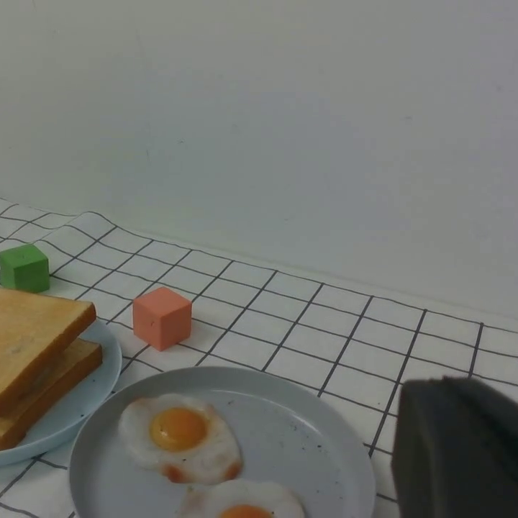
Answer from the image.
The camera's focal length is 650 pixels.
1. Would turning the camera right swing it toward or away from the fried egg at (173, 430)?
away from
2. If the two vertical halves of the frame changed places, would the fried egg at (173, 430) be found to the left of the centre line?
no
